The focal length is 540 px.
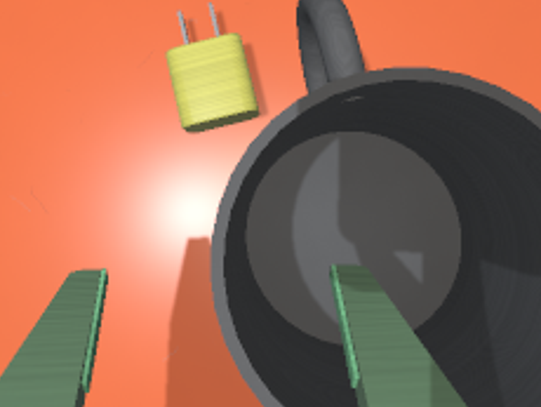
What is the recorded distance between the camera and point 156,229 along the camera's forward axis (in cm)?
22.1

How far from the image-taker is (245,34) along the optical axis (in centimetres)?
22.0

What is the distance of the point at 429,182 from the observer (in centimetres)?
21.6

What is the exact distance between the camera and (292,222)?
21.7 centimetres

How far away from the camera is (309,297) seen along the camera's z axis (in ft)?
0.712

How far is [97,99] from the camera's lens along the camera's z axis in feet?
0.724

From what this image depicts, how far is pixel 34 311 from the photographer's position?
0.728ft
